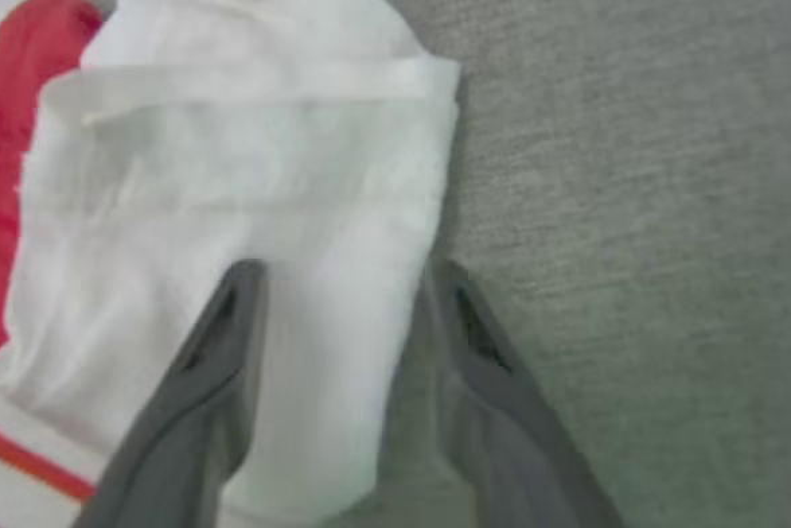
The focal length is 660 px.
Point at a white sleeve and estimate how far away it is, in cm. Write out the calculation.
Location: (252, 115)
Endpoints: (21, 185), (404, 337)
Span in pixels = √((404 − 21)² + (337 − 185)²) = 412 px
Real span ≈ 7.4 cm
Distance = focal length × real span ÷ span in pixels = 660 × 7.4 ÷ 412 = 11.9 cm
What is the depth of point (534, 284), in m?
0.110
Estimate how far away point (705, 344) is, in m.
0.101
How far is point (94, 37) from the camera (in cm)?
13.3
